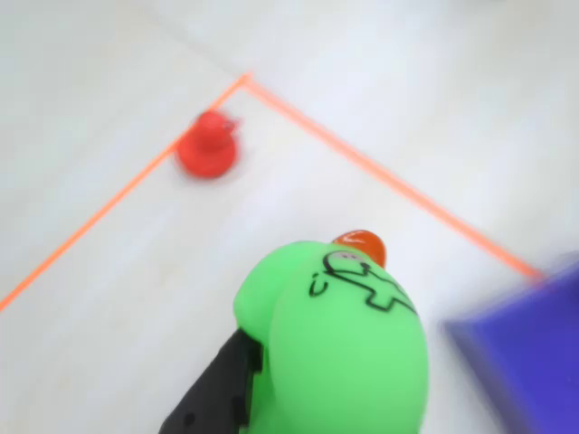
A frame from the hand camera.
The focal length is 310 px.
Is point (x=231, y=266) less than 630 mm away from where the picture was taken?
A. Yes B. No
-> A. Yes
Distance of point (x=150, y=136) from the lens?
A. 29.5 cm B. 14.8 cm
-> A. 29.5 cm
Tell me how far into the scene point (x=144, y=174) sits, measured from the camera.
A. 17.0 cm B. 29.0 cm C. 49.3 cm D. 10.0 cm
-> B. 29.0 cm
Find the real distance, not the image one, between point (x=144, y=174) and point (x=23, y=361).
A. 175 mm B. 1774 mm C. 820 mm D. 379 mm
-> A. 175 mm
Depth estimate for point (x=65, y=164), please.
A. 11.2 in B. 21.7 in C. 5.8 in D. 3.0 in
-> A. 11.2 in
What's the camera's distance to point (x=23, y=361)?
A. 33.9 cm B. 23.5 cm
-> B. 23.5 cm
